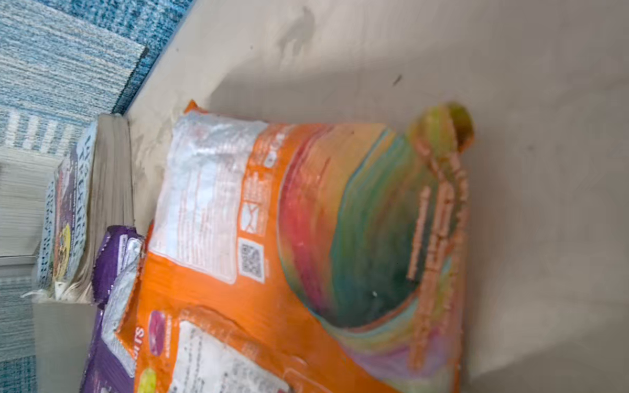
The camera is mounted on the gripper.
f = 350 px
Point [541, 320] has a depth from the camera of 81mm.
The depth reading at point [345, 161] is 94mm.
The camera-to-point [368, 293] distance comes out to 88mm.
